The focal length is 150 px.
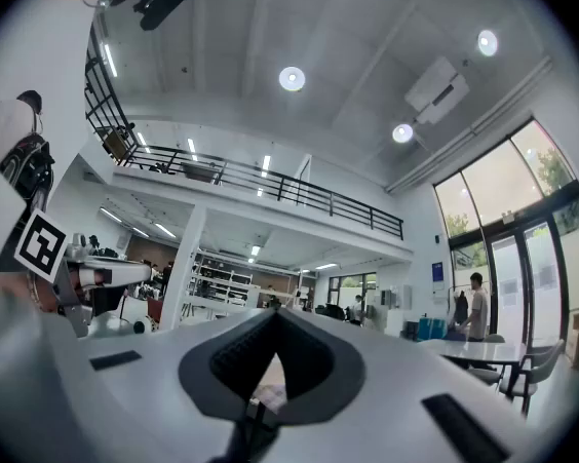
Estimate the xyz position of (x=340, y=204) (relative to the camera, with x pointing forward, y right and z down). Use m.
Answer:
(4.009, 1.357, -0.710)

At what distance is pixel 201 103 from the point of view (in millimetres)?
3404

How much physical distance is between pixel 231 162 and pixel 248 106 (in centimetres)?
229.0

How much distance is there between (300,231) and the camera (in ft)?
10.096

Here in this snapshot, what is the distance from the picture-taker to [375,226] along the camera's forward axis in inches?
159.86

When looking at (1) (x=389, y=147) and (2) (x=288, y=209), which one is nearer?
(2) (x=288, y=209)

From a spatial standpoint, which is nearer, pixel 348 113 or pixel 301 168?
pixel 348 113

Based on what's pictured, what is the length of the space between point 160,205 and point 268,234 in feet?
10.401

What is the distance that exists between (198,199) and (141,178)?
145.3 cm

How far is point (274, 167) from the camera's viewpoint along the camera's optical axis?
6530mm

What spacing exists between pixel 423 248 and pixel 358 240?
2.237m

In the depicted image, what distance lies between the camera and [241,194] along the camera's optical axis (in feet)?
9.310

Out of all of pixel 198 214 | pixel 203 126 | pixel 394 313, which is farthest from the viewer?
pixel 203 126

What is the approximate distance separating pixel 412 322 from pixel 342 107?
20.494ft

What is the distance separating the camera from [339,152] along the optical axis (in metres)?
4.487

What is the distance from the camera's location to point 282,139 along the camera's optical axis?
3.970 m

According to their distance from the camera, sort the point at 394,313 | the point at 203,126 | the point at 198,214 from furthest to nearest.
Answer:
the point at 203,126
the point at 394,313
the point at 198,214

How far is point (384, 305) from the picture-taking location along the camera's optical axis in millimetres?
3918

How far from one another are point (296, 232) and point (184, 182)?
2.461m

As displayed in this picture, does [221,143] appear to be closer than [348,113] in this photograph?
No

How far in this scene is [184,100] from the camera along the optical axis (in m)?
3.238

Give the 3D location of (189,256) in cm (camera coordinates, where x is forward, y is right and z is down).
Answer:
(229.4, -168.5, 41.9)

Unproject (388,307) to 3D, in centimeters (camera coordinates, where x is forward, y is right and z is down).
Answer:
(379.0, 286.0, 215.9)
